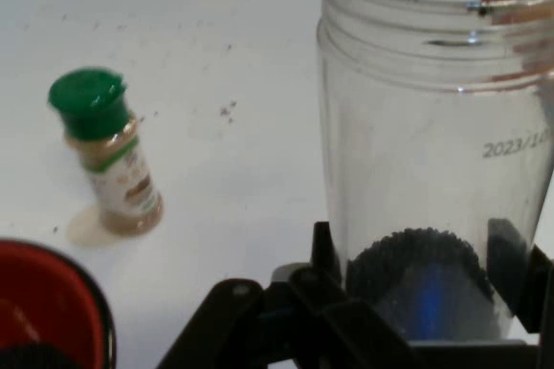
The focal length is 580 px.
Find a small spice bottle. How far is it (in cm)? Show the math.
Location: (100, 126)
Edges: (81, 163), (138, 138)
Span in the image = √((138 - 81)² + (163 - 138)²) = 62 px
Real span ≈ 3.2 cm
Depth = focal length · real span / span in the image = 580 · 3.2 / 62 = 29.9 cm
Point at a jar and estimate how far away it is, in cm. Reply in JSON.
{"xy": [476, 59], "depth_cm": 10.8}
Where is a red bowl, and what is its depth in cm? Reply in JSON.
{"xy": [54, 305], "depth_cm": 27.8}
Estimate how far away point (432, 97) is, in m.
0.113
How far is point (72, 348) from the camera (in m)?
0.280
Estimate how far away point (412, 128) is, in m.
0.119
